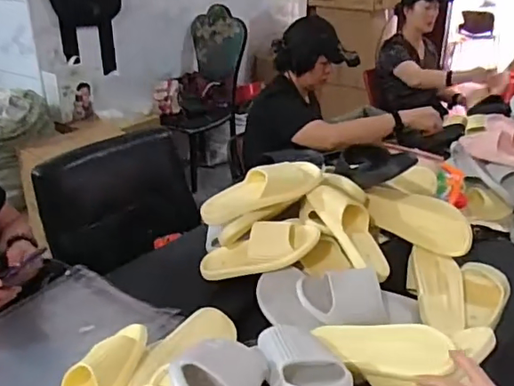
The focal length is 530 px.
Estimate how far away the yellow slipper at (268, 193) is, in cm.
111.0
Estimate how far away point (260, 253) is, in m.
1.00
